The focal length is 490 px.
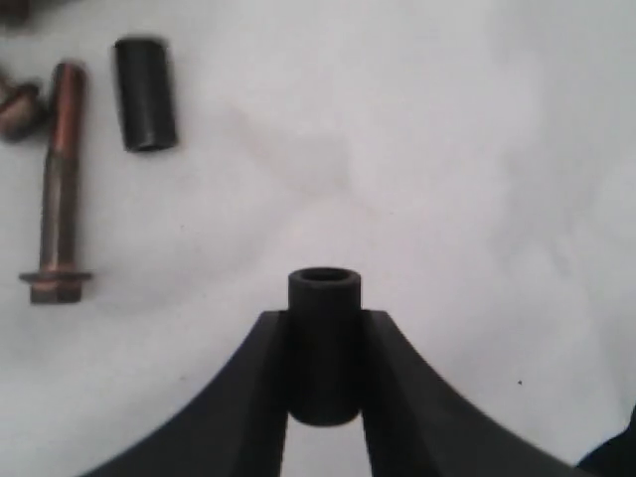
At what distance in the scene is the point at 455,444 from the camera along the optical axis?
65 mm

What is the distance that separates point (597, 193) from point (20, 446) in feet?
1.057

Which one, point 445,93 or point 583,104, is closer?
point 445,93

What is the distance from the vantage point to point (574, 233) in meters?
0.299

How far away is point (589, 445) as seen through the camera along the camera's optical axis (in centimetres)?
30.5

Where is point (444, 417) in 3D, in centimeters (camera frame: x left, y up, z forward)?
(-1.8, -2.9, 7.3)

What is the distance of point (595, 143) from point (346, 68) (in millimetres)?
184

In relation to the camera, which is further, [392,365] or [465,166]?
[465,166]

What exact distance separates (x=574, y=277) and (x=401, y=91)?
6.48 inches

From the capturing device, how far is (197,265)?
190 millimetres

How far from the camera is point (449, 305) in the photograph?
25.2 cm

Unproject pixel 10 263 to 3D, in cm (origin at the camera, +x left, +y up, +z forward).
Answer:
(10.0, -1.5, 16.1)

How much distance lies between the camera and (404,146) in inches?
9.23

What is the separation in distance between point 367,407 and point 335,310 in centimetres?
2.2

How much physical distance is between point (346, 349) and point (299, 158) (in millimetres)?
114

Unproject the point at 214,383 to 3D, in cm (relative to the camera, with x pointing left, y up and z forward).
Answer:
(1.8, -2.8, 8.4)

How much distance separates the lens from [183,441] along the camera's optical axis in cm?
6.6

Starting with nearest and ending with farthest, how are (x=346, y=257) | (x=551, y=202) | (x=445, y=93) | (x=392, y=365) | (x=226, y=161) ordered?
(x=392, y=365) < (x=226, y=161) < (x=346, y=257) < (x=445, y=93) < (x=551, y=202)

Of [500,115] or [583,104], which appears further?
[583,104]

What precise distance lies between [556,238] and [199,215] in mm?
212

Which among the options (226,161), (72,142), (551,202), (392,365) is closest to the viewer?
(392,365)

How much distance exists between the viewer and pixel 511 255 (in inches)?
10.73

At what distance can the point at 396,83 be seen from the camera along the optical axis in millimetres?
229
